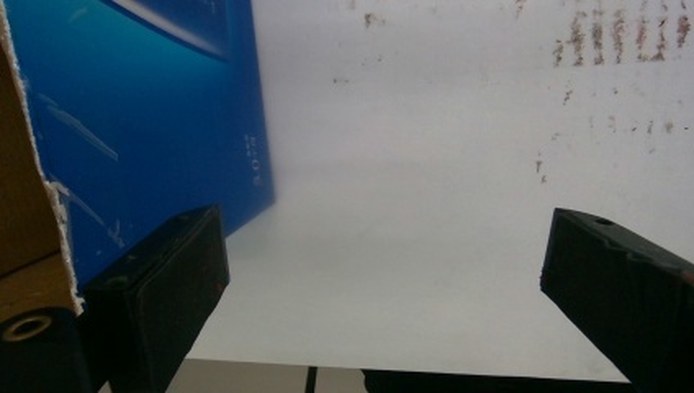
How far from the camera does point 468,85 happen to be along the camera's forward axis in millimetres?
225

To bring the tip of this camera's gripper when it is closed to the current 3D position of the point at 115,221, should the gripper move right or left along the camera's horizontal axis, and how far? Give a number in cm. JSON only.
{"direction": "left", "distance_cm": 8.3}

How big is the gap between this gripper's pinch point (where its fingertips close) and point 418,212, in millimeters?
141

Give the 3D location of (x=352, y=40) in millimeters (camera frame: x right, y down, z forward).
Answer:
(3, -101, 228)

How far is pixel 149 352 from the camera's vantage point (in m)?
0.06

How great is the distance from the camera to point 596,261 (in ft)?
0.26

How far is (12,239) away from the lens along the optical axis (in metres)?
0.17

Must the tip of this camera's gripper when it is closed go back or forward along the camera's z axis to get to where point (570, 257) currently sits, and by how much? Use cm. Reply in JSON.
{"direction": "back", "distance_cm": 2.6}

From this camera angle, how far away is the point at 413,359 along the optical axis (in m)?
0.28

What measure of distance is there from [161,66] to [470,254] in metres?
0.22

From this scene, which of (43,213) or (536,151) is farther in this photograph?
(536,151)

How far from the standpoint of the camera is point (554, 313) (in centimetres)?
25.3

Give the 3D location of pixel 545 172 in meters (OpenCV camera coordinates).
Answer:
(0.130, -0.016, 0.231)

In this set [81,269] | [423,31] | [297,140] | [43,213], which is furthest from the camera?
[297,140]

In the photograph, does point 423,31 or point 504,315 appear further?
point 504,315

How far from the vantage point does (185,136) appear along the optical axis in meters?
0.15

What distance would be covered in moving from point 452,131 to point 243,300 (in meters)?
0.20

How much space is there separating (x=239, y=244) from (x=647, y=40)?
29.6 centimetres

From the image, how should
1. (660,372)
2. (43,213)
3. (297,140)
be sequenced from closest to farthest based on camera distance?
(660,372)
(43,213)
(297,140)

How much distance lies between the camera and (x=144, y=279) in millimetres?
64

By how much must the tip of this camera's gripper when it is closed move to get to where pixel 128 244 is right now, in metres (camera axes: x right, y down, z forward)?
(-0.081, 0.008, 0.002)

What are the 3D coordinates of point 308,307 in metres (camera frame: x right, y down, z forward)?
(-0.031, 0.086, 0.278)

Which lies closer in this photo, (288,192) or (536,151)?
(536,151)

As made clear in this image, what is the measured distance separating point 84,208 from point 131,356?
5.9cm

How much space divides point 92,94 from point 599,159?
266 millimetres

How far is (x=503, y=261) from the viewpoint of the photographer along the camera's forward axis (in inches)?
9.81

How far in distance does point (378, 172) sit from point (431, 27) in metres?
0.10
